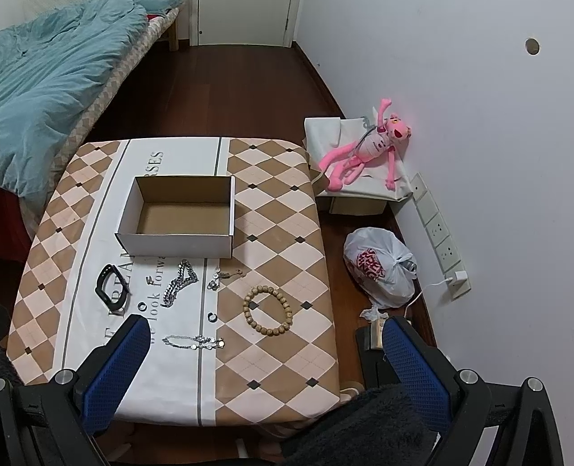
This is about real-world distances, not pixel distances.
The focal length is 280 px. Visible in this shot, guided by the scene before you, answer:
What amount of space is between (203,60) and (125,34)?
1.138 metres

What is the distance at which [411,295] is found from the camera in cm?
88.6

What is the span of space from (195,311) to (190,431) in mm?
510

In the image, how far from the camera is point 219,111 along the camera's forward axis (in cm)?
143.0

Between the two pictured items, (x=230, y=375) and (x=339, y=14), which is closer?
(x=230, y=375)

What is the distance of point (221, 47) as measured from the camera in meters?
2.030

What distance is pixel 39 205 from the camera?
44.2cm

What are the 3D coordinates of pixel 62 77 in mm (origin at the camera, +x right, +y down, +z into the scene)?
(-645, -468, 513)

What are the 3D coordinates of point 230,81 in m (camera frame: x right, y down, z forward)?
(-0.368, -1.030, 1.648)

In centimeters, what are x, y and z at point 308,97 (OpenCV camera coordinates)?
(15.4, -89.4, 167.0)

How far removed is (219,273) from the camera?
0.430 m

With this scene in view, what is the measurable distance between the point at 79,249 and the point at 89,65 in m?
0.667

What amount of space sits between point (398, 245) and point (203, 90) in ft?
4.782

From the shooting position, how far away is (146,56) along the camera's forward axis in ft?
5.913

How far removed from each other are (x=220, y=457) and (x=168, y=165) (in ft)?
2.575

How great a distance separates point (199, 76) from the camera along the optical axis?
1658 mm

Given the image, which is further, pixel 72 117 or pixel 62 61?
pixel 62 61

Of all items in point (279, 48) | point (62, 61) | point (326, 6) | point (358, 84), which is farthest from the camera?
point (279, 48)

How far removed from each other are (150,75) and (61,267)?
1847 millimetres

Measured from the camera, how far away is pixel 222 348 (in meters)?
0.367

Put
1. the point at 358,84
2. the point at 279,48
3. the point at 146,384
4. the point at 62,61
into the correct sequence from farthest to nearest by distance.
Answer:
1. the point at 279,48
2. the point at 358,84
3. the point at 62,61
4. the point at 146,384

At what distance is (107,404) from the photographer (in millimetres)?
63

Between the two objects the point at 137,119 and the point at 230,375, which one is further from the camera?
the point at 137,119
